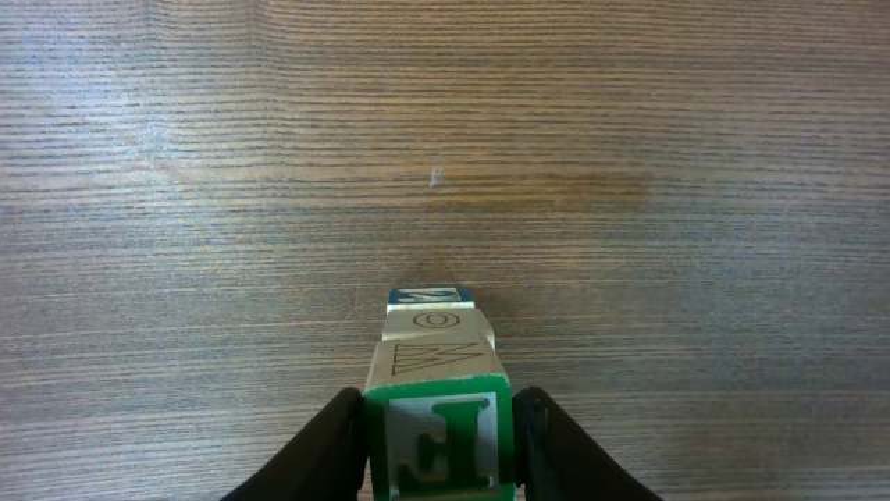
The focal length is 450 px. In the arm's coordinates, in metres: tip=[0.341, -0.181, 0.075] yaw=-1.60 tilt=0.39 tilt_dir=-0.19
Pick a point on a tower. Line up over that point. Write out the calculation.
Tower: at (434, 350)
Where the gripper would land: (441, 411)
Gap right in the image ~ 0.000 m
Gap up in the image ~ 0.008 m
Image right, in the arm's axes = (cos(yaw), sin(yaw)) = (cos(-1.60), sin(-1.60)) = (-0.029, -1.000)
Image up, in the arm's axes = (-sin(yaw), cos(yaw)) = (1.000, -0.029)
Move = gap right * image right + gap up * image up = 0.000 * (-0.029, -1.000) + 0.008 * (1.000, -0.029) = (0.008, 0.000) m
Goal = tip + move = (0.341, -0.181) + (0.008, 0.000) = (0.349, -0.181) m
Length of the move = sqrt(0.008**2 + 0.000**2) = 0.008 m
Already lined up (within 0.02 m)? 0.008 < 0.02, so yes
